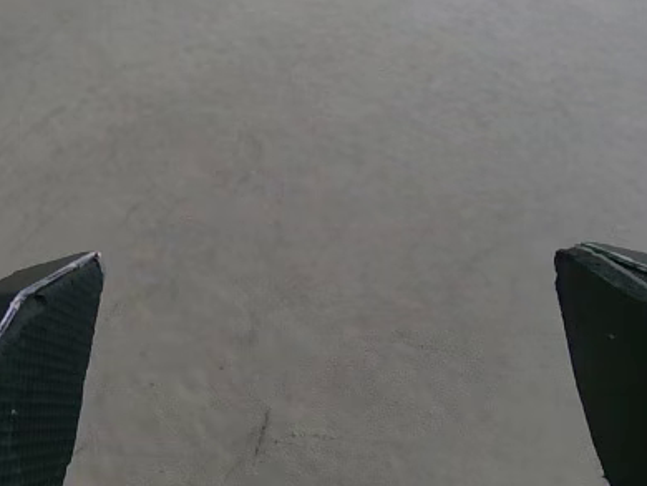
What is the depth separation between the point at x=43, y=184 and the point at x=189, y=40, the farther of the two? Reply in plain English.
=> 3.1 centimeters farther.
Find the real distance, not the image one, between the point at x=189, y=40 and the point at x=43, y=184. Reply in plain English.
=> I'd say 6.9 centimeters.
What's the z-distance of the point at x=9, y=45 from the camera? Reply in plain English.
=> That's 20.8 centimeters.
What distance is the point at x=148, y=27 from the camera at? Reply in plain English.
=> Somewhere near 21.2 centimeters.
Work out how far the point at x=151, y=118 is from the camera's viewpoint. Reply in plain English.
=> I'd say 19.1 centimeters.
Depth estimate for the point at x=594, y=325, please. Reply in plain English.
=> The depth is 9.1 centimeters.
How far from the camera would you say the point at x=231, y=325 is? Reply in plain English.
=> 15.7 centimeters or so.
